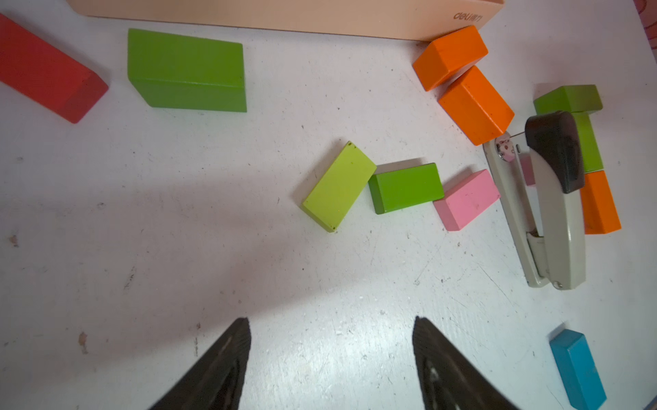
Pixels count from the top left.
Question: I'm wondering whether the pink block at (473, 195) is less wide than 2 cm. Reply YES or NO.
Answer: NO.

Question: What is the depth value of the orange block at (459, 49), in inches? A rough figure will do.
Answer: Depth: 8 in.

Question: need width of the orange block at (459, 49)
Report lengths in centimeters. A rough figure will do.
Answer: About 3 cm across.

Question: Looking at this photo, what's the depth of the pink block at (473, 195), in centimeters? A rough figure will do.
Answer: Approximately 20 cm.

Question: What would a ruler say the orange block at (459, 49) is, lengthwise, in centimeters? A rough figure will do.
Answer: 6 cm.

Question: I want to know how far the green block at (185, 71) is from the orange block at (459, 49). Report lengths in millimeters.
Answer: About 218 mm apart.

